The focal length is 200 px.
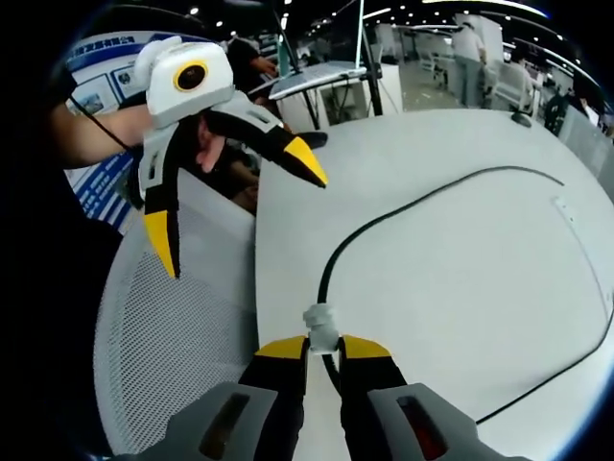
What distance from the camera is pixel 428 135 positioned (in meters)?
0.376

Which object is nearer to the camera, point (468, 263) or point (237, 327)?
point (468, 263)

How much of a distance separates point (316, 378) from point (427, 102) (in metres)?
3.557

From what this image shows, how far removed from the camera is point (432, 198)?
0.882ft

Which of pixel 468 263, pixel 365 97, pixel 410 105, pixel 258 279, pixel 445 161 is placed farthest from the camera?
pixel 410 105

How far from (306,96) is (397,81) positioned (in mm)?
936

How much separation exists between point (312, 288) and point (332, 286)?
0.024 m

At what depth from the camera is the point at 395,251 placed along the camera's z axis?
23.6 centimetres

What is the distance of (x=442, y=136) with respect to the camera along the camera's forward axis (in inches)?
14.32

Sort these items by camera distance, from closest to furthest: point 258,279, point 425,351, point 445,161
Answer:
point 425,351
point 258,279
point 445,161

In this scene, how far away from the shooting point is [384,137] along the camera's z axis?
40.3 centimetres

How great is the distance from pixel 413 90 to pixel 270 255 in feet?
13.442

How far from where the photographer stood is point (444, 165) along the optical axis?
305mm

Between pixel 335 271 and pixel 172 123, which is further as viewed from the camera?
pixel 335 271

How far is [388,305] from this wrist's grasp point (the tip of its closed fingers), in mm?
105

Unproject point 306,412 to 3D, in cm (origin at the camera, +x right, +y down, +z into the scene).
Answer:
(-1.0, 17.4, 14.9)

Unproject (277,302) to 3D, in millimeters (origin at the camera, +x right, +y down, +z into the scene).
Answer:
(-46, 76, 236)

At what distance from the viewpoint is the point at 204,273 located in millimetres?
242

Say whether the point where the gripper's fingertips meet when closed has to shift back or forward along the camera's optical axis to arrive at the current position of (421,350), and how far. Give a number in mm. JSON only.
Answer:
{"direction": "forward", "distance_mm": 35}

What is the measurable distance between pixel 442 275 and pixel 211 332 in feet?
0.936

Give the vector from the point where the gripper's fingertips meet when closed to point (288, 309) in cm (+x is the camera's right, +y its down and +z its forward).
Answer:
(-3.7, 2.1, 10.1)

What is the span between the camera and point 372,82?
1.658 ft

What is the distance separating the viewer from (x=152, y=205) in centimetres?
11.1

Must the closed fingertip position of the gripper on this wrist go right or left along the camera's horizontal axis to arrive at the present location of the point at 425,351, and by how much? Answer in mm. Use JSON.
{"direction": "right", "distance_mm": 105}

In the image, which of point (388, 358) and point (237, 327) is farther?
point (237, 327)

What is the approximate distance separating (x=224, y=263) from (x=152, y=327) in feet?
0.470

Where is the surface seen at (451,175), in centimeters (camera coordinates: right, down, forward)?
(23.7, -11.2, 28.6)
